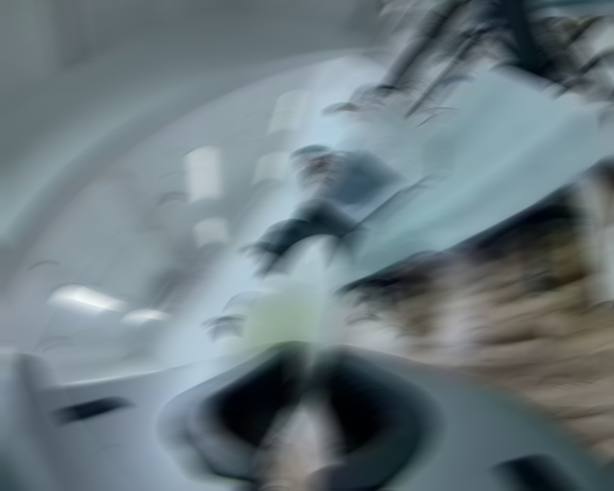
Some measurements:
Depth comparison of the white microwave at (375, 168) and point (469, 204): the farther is the white microwave at (375, 168).
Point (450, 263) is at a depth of 116 cm.
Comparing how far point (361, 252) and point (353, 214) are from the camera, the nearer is point (361, 252).
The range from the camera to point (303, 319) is 11 cm.
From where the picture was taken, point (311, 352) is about 10 cm away.
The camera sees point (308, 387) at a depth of 9 cm.
